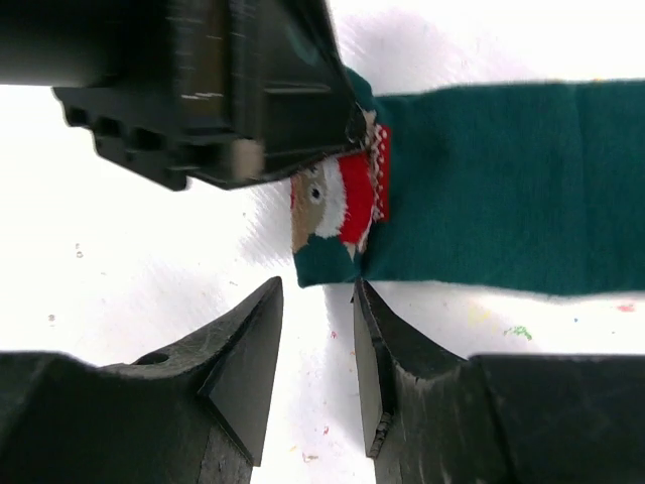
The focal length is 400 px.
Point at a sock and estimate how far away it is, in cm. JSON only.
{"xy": [509, 187], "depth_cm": 15.7}
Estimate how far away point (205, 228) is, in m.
0.20
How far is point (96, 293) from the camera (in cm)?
21.4
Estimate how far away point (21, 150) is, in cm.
23.6
